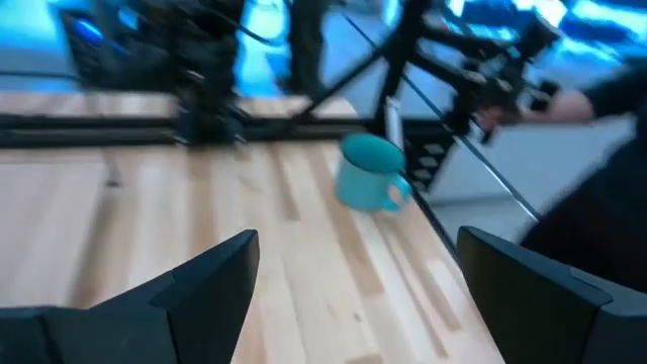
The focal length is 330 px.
(1) How broad is the teal mug? Use a full sentence.
Solution: The true width of the teal mug is 10.4 centimeters.
(2) how far away is the teal mug from the camera in this shot
Use a full sentence.
Solution: The teal mug lies at roughly 51.9 centimeters from the camera.
